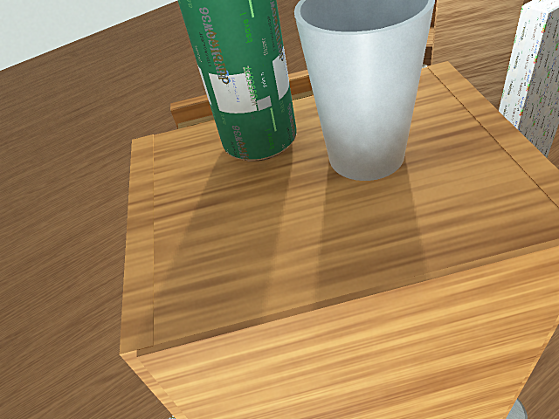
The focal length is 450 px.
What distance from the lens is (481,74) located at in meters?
1.86

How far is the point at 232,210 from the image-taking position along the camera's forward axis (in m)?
0.28

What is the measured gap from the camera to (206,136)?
33.4 cm

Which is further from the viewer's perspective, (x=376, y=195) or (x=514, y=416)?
(x=514, y=416)

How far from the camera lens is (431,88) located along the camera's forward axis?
0.33 metres

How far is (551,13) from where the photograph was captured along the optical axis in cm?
134.1

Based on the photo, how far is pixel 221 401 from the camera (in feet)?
0.88

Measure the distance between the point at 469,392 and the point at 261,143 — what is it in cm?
24.2

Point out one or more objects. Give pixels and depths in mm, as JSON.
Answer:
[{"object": "cup", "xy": [364, 78], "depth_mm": 217}]

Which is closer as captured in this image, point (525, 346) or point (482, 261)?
point (482, 261)

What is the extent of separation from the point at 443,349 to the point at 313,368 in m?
0.08

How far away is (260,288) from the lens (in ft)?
0.76

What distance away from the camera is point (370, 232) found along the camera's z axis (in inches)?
9.71

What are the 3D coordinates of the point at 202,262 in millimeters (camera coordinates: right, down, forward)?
(-43, 29, 251)

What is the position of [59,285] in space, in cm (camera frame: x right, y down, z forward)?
(-105.2, 36.6, 216.4)

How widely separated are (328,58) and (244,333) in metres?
0.14

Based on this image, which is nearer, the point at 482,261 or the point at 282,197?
the point at 482,261

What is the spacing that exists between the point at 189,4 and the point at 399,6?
4.38 inches
